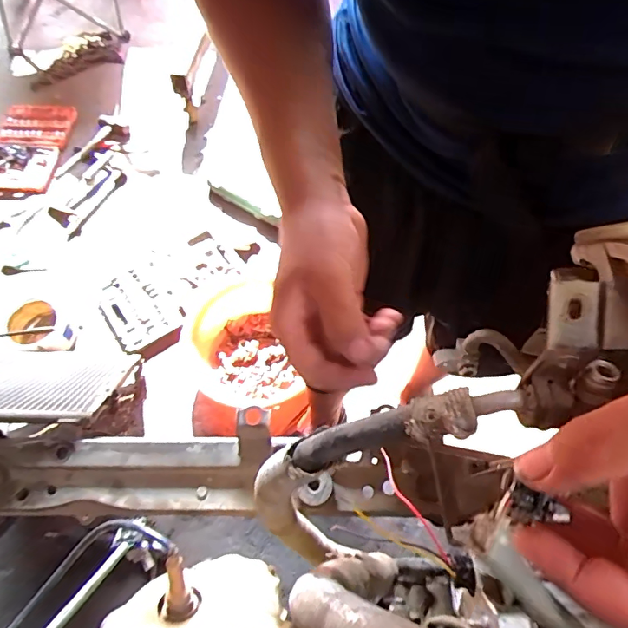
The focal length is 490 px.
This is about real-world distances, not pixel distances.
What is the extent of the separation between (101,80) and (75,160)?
1.414ft

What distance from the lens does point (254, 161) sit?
1.605 meters

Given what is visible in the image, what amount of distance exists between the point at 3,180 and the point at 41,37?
769 mm

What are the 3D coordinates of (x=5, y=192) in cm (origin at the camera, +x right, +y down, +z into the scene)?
(-91.8, -36.3, 145.9)

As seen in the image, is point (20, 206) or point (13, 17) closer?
point (20, 206)

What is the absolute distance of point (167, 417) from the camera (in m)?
1.179

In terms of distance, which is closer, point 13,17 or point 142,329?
point 142,329

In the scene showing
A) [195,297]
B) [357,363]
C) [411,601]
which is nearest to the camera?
[357,363]

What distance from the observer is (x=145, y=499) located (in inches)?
26.20

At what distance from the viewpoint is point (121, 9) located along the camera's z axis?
1.987 meters

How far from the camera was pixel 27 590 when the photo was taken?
39.90 inches

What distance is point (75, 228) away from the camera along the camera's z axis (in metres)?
1.450

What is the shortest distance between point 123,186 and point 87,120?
344 mm

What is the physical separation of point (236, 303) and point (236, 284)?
2.63 inches

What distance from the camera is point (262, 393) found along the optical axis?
4.068ft

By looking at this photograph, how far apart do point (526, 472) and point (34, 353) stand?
1222 millimetres

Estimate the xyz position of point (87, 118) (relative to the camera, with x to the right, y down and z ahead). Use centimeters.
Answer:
(-77.7, -67.0, 167.9)

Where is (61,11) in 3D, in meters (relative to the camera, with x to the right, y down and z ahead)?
(-1.013, -1.211, 1.964)

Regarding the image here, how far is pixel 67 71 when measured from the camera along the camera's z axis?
1.850 metres

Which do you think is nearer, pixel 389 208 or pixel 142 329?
pixel 389 208

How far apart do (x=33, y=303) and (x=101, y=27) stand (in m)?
1.278

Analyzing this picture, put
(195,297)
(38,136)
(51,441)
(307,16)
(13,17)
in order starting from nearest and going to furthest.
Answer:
(307,16), (51,441), (195,297), (38,136), (13,17)

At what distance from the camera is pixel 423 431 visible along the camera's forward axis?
0.902ft
